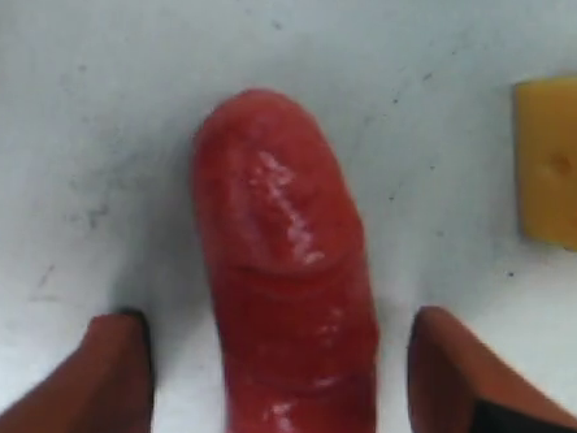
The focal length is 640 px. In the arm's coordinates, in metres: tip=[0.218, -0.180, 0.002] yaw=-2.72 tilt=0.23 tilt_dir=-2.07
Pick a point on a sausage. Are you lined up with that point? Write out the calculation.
Sausage: pixel (287, 337)
Going straight down, the gripper lands at: (281, 360)
Offset right in the image ≈ -0.002 m
Offset up in the image ≈ 0.013 m
Image right, in the arm's axes = (cos(yaw), sin(yaw)) = (cos(-2.72), sin(-2.72)) = (-0.912, -0.409)
Image up, in the arm's axes = (-sin(yaw), cos(yaw)) = (0.409, -0.912)
Move = offset right * image right + offset up * image up = -0.002 * (-0.912, -0.409) + 0.013 * (0.409, -0.912) = (0.007, -0.011) m
New position = tip + move = (0.218, -0.180) + (0.007, -0.011) = (0.225, -0.191) m
Length of the move = sqrt(0.007^2 + (-0.011)^2) = 0.013 m
Lined up (within 0.02 m)? 0.013 < 0.02, so yes
